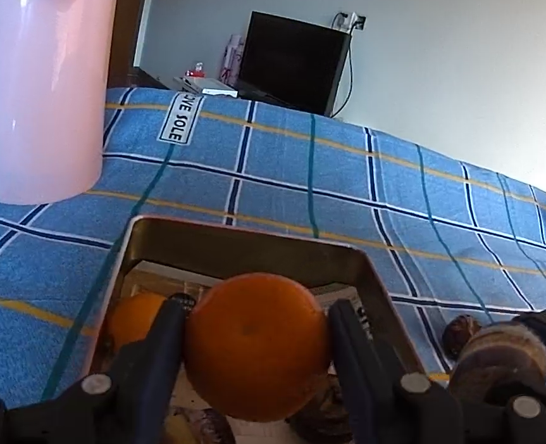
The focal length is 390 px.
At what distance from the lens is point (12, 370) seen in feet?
0.477

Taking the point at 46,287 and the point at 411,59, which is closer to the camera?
the point at 46,287

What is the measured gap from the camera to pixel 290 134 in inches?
17.73

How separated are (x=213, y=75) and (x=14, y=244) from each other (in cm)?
276.6

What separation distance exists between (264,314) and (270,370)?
0.053ft

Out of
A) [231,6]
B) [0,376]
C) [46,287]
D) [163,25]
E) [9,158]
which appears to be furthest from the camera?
[163,25]

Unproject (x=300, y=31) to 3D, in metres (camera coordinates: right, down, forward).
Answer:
(0.142, -0.919, 1.711)

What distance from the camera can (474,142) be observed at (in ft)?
4.319

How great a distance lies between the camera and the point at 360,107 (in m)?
1.731

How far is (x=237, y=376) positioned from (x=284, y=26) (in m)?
1.993

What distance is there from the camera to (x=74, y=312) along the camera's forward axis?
0.194m

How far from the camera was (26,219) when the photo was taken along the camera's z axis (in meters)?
0.251

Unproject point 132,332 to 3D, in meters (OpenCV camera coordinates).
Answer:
(-0.064, 0.051, 0.164)

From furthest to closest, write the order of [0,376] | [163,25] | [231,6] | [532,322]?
[163,25], [231,6], [0,376], [532,322]

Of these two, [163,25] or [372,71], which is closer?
[372,71]

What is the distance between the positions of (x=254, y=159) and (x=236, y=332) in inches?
13.12

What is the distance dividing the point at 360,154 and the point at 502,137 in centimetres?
108.1

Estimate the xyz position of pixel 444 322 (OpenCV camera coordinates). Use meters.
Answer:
(0.136, 0.080, 0.277)

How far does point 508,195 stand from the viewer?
0.507 meters

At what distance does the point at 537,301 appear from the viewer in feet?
1.114

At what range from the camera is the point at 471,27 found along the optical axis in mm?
1224

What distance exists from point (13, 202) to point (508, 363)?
0.331 meters
